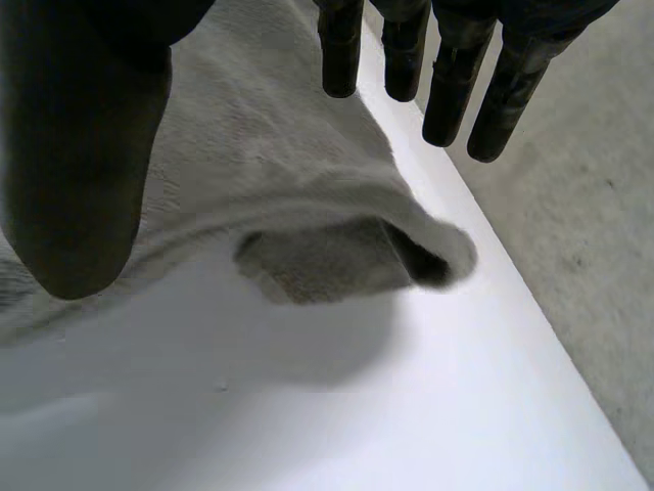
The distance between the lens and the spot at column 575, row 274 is 56.8 centimetres.
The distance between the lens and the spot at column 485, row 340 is 40.9 centimetres.
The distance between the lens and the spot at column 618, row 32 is 57.1 centimetres.
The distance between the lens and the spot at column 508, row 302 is 50.9 centimetres.
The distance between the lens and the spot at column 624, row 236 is 53.4 centimetres.
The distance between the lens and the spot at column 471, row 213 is 64.0 centimetres.
